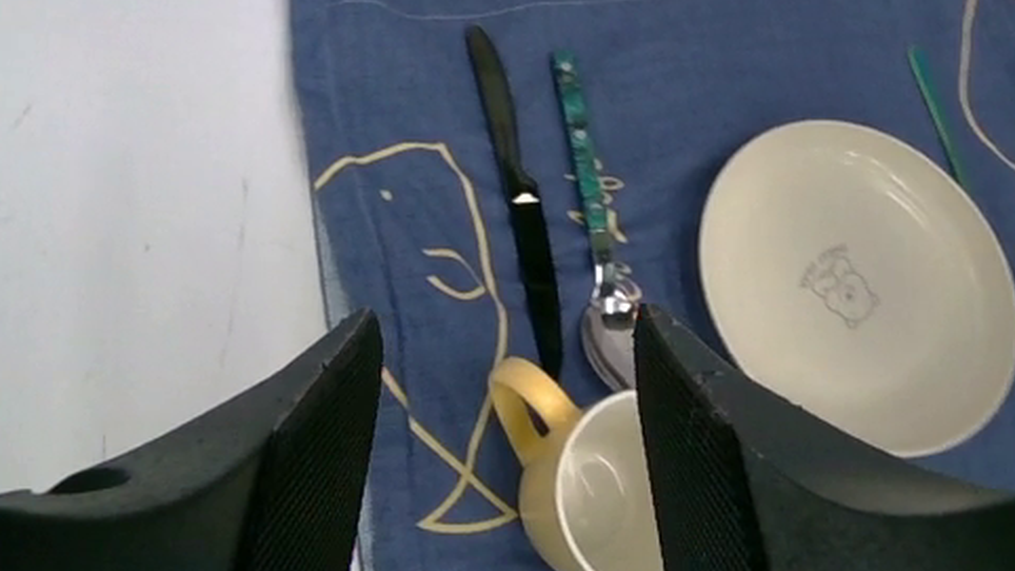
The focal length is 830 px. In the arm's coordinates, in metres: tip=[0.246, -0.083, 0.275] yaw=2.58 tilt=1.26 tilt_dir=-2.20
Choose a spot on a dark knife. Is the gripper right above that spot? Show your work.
Dark knife: at (519, 188)
Going straight down, the gripper lands at: (393, 462)
Offset right in the picture ≈ 0.060 m
Offset up in the picture ≈ 0.147 m
Picture right, in the arm's axes = (cos(yaw), sin(yaw)) = (cos(2.58), sin(2.58)) = (-0.846, 0.533)
Picture up, in the arm's axes = (-sin(yaw), cos(yaw)) = (-0.533, -0.846)
Move = offset right * picture right + offset up * picture up = 0.060 * (-0.846, 0.533) + 0.147 * (-0.533, -0.846) = (-0.129, -0.092) m
New position = tip + move = (0.246, -0.083) + (-0.129, -0.092) = (0.117, -0.175) m
Distance to move = sqrt((-0.129)^2 + (-0.092)^2) = 0.158 m
Lined up (within 0.02 m)? 0.158 >= 0.02, so no
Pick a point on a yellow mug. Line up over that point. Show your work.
Yellow mug: at (588, 519)
Going straight down, the gripper lands at: (393, 462)
Offset right in the picture ≈ 0.095 m
Offset up in the picture ≈ -0.024 m
Picture right, in the arm's axes = (cos(yaw), sin(yaw)) = (cos(2.58), sin(2.58)) = (-0.846, 0.533)
Picture up, in the arm's axes = (-sin(yaw), cos(yaw)) = (-0.533, -0.846)
Move = offset right * picture right + offset up * picture up = 0.095 * (-0.846, 0.533) + (-0.024) * (-0.533, -0.846) = (-0.068, 0.071) m
New position = tip + move = (0.246, -0.083) + (-0.068, 0.071) = (0.178, -0.012) m
Distance to move = sqrt((-0.068)^2 + 0.071^2) = 0.098 m
Lined up before moving (within 0.02 m)? 0.098 >= 0.02, so no
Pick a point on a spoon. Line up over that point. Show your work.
Spoon: at (613, 308)
Going straight down, the gripper lands at: (393, 462)
Offset right in the picture ≈ 0.111 m
Offset up in the picture ≈ 0.082 m
Picture right, in the arm's axes = (cos(yaw), sin(yaw)) = (cos(2.58), sin(2.58)) = (-0.846, 0.533)
Picture up, in the arm's axes = (-sin(yaw), cos(yaw)) = (-0.533, -0.846)
Move = offset right * picture right + offset up * picture up = 0.111 * (-0.846, 0.533) + 0.082 * (-0.533, -0.846) = (-0.138, -0.010) m
New position = tip + move = (0.246, -0.083) + (-0.138, -0.010) = (0.108, -0.093) m
Distance to move = sqrt((-0.138)^2 + (-0.010)^2) = 0.138 m
Lined up before moving (within 0.02 m)? 0.138 >= 0.02, so no
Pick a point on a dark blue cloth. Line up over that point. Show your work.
Dark blue cloth: at (702, 55)
Going straight down, the gripper lands at: (393, 462)
Offset right in the picture ≈ 0.178 m
Offset up in the picture ≈ 0.248 m
Picture right, in the arm's axes = (cos(yaw), sin(yaw)) = (cos(2.58), sin(2.58)) = (-0.846, 0.533)
Picture up, in the arm's axes = (-sin(yaw), cos(yaw)) = (-0.533, -0.846)
Move = offset right * picture right + offset up * picture up = 0.178 * (-0.846, 0.533) + 0.248 * (-0.533, -0.846) = (-0.283, -0.115) m
New position = tip + move = (0.246, -0.083) + (-0.283, -0.115) = (-0.037, -0.198) m
Distance to move = sqrt((-0.283)^2 + (-0.115)^2) = 0.305 m
Lined up before moving (within 0.02 m)? 0.305 >= 0.02, so no
